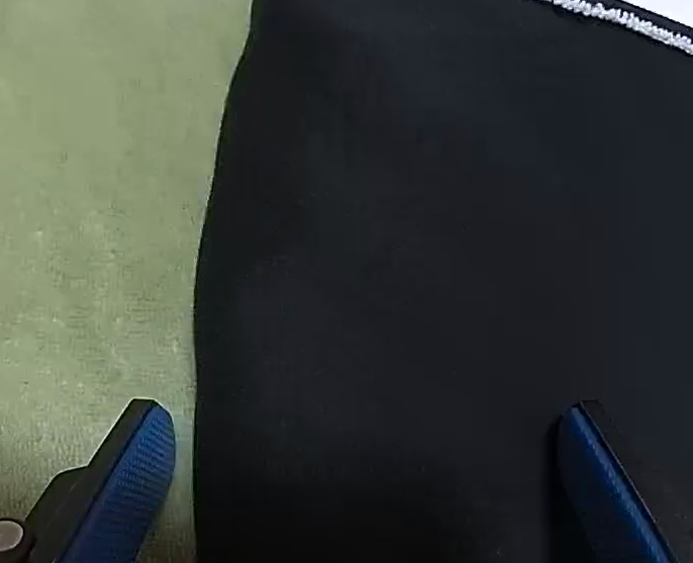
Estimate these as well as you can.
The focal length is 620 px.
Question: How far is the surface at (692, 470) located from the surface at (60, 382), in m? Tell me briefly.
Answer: Measured point to point, the surface at (692, 470) and the surface at (60, 382) are 0.135 m apart.

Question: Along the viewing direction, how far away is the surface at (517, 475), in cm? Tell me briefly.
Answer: From the lens, the surface at (517, 475) is about 10.6 cm away.

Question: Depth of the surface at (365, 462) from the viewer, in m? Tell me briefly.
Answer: The estimated depth of the surface at (365, 462) from the camera is 0.103 m.

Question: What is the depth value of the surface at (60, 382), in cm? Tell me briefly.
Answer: The surface at (60, 382) has a depth from the camera of 12.0 cm.

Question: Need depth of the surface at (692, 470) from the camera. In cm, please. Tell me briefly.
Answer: From where the picture was taken, the surface at (692, 470) is about 11.4 cm away.

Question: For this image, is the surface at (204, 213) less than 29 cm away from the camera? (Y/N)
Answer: Y.

